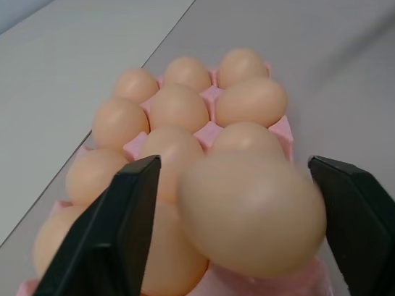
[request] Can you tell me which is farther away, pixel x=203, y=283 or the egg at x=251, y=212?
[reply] pixel x=203, y=283
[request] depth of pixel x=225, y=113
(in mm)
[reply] 175
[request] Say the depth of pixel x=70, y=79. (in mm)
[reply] 358
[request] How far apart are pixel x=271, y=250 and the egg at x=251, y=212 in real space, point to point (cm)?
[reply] 1.2
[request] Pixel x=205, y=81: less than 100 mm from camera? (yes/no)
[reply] no
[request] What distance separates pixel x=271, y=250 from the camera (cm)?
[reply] 7.5
